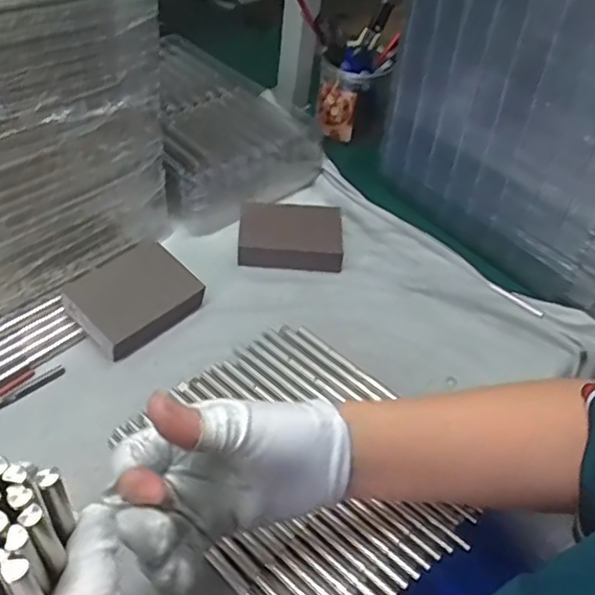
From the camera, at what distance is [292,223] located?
1.992ft

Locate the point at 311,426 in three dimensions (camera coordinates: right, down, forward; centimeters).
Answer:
(0.7, 6.6, 32.8)

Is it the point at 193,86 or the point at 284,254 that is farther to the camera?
the point at 193,86

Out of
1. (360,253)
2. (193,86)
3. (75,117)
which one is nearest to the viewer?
(75,117)

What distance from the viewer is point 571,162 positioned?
0.514 metres

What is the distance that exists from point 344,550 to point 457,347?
0.692 ft

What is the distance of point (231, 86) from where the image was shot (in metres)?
0.701

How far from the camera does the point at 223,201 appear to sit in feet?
2.034

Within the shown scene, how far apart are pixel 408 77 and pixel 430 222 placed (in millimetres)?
143

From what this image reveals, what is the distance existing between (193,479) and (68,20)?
0.320 metres

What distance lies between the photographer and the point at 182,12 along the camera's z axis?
3.238 feet

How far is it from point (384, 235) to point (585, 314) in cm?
18.6

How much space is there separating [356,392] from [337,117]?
357 millimetres

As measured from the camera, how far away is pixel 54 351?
50.6 cm

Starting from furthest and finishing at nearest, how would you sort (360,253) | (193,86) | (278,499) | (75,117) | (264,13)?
(264,13) → (193,86) → (360,253) → (75,117) → (278,499)

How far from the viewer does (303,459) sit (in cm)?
32.3

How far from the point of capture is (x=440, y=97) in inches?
22.76

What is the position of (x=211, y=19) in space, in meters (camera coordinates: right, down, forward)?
(-0.129, -0.419, 0.971)

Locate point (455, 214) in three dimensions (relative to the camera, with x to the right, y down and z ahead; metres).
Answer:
(0.152, -0.079, 0.632)

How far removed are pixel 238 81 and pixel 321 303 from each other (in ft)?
0.944

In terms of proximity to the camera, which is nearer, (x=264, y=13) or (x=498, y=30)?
(x=498, y=30)

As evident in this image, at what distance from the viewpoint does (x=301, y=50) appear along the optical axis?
0.751m

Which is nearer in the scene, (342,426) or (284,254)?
(342,426)
